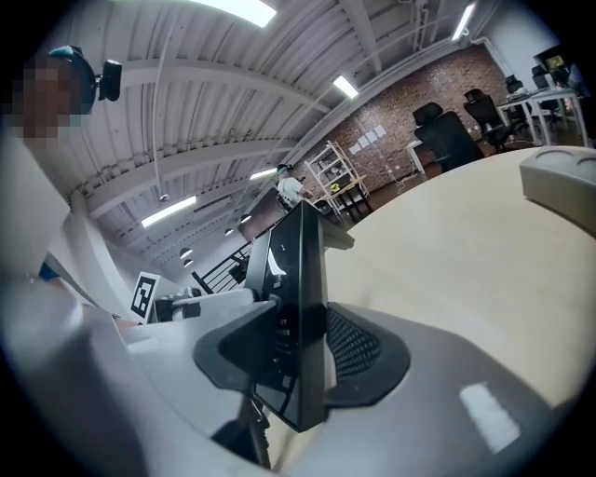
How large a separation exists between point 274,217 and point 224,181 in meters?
2.264

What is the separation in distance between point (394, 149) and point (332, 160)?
1.805 meters

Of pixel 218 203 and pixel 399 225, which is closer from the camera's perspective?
pixel 399 225

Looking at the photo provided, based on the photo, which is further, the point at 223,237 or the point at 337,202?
the point at 223,237

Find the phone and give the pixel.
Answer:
(298, 307)

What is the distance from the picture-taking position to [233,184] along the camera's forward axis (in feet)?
14.176

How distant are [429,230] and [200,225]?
5.893 metres

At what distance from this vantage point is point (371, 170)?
11.930 feet

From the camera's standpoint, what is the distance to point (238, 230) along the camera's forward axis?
5.757 meters

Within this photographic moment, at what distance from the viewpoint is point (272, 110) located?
2.337 meters

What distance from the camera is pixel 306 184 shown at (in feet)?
16.430

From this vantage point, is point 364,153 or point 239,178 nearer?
point 364,153

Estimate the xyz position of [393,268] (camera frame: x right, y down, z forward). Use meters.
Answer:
(0.194, 0.073, 0.262)

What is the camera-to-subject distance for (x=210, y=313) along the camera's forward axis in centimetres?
11.3

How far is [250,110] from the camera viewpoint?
199.8 cm

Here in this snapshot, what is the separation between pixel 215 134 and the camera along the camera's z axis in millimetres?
2019

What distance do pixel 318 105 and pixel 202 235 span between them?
5.621m

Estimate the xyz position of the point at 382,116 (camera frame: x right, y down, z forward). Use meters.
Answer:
(2.115, -3.098, 2.739)
